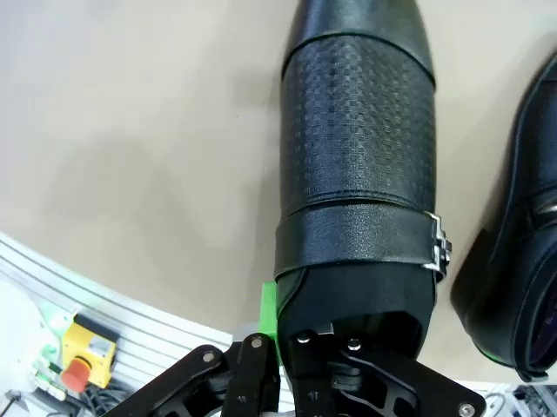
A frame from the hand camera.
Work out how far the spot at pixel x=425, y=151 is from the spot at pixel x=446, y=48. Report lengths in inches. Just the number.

3.8

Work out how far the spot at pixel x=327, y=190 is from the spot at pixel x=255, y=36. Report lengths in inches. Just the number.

4.3

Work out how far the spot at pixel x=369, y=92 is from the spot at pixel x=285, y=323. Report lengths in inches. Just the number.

3.8

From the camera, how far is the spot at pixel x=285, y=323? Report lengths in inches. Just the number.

4.3

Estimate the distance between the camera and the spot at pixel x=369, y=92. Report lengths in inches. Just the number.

4.8

